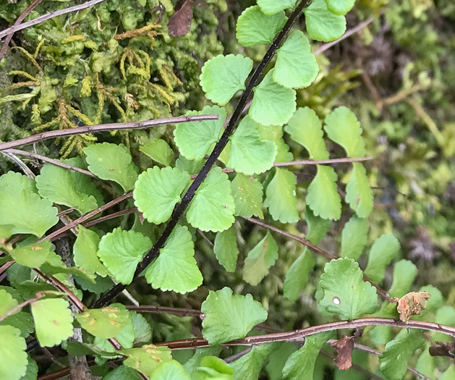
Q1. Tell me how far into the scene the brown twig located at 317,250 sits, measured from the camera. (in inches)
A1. 3.1

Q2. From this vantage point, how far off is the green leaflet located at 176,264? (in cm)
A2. 6.4

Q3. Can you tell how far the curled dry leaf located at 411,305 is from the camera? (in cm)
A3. 6.6

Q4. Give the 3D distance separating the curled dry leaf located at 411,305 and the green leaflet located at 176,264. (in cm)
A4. 2.6

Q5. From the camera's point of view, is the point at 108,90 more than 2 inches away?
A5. yes

